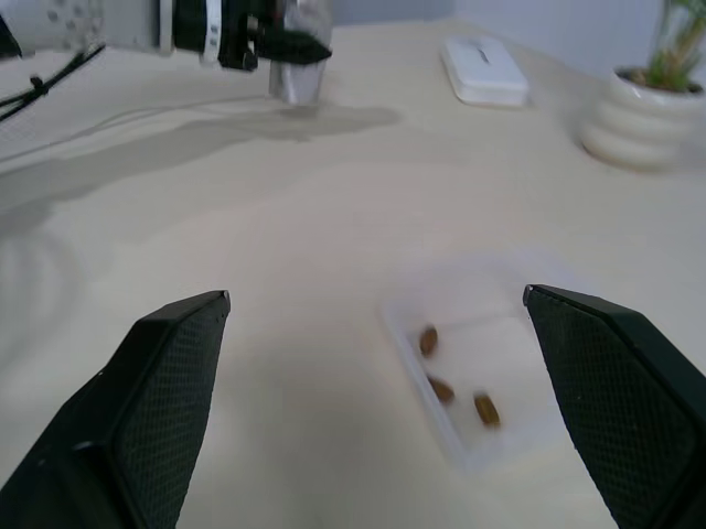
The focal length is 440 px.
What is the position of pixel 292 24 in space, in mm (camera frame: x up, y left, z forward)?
(197, 42, 365)

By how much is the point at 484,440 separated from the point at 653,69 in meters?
0.42

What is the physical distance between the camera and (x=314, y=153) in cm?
41.9

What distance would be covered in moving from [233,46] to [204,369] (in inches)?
13.27

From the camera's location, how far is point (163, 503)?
0.07 metres

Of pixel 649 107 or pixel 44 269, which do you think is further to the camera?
pixel 649 107

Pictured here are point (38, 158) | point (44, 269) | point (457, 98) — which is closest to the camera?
point (44, 269)

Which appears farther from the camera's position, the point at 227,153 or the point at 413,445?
the point at 227,153

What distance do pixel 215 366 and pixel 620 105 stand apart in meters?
0.48

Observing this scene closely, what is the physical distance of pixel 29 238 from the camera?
30.6 cm

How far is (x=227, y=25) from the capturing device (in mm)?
343

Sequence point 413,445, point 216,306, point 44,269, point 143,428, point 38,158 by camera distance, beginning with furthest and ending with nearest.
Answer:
1. point 38,158
2. point 44,269
3. point 413,445
4. point 216,306
5. point 143,428

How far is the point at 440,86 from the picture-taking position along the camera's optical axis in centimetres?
57.9

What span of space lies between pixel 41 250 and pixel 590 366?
1.105ft

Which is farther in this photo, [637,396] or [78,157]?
[78,157]

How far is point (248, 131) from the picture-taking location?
44.0 centimetres

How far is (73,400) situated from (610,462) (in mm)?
84

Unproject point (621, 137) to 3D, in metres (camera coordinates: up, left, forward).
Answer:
(0.122, -0.280, 0.431)

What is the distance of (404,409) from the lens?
22.4 cm

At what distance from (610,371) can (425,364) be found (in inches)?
7.10

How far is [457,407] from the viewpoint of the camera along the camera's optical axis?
227mm

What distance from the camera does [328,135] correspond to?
44.8 cm

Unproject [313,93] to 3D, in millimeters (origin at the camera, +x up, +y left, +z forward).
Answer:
(160, 28, 420)
